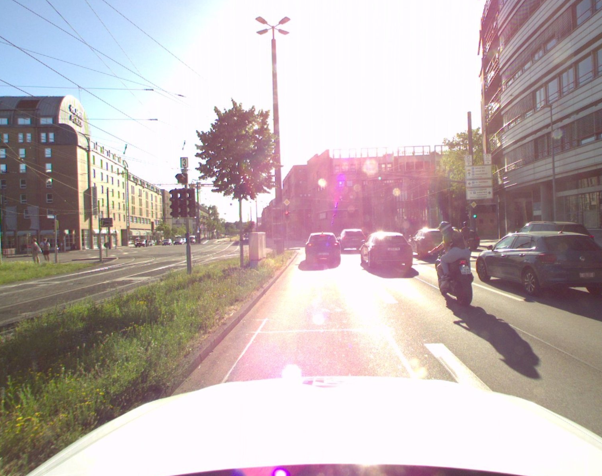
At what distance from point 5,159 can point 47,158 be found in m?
7.25

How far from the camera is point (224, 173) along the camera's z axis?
13331 millimetres

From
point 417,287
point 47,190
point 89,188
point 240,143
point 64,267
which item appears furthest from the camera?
point 89,188

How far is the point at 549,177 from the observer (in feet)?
77.5

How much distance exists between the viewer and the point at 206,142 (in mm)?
13115

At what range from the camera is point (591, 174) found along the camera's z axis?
21.3 m

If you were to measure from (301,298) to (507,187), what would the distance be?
91.3ft

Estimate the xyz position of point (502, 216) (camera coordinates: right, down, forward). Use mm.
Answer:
(21344, -2264, 39144)

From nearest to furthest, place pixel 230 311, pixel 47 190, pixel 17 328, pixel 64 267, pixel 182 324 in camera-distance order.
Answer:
pixel 182 324, pixel 230 311, pixel 17 328, pixel 64 267, pixel 47 190

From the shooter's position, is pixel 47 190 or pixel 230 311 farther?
pixel 47 190

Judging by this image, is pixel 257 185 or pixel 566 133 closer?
pixel 257 185

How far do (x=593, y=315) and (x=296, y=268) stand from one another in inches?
431

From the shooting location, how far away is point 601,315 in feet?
20.4

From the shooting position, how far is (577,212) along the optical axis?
2284 cm

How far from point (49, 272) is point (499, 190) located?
115ft

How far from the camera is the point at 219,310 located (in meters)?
7.25

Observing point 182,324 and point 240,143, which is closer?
point 182,324

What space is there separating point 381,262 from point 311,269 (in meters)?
2.73

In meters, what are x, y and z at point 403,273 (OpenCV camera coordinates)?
(3.56, 1.21, 13.07)

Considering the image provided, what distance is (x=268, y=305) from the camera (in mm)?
8075

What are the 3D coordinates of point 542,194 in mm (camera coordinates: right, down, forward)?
(16584, -2955, 25136)

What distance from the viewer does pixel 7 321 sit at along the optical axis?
870 centimetres

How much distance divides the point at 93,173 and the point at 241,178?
79.6 m
